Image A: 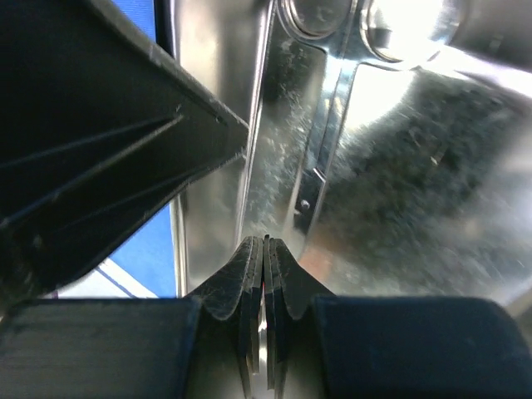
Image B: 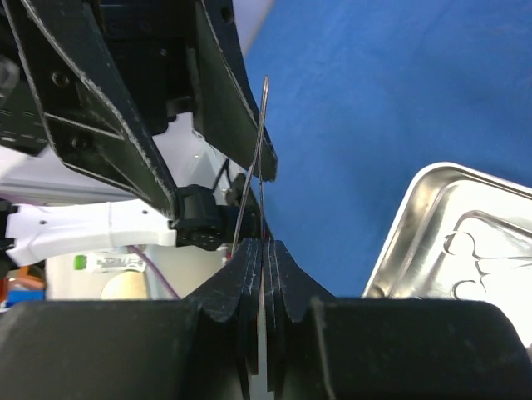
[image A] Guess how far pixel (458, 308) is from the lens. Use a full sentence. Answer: Pixel (458, 308) lies at roughly 3.2 cm from the camera.
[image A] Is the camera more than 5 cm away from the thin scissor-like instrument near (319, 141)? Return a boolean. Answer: true
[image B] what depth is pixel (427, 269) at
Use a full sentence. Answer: Measured from the camera, pixel (427, 269) is 31.4 cm away.
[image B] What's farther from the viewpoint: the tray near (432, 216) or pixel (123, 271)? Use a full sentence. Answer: Of the pair the tray near (432, 216) and pixel (123, 271), the one farther out is pixel (123, 271).
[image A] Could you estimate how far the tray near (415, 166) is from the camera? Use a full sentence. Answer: The camera's distance to the tray near (415, 166) comes out to 11.1 cm.
